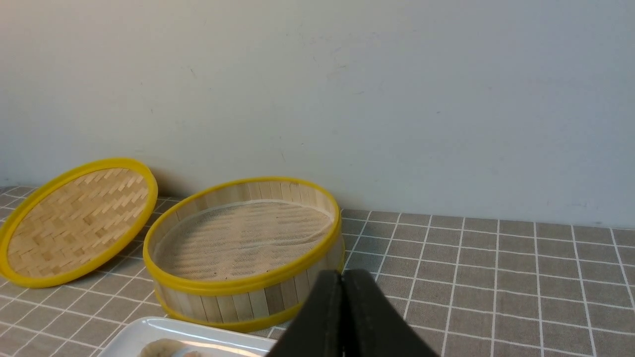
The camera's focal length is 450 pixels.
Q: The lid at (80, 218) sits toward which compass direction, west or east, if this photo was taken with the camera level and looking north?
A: West
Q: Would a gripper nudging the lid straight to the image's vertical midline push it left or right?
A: Right
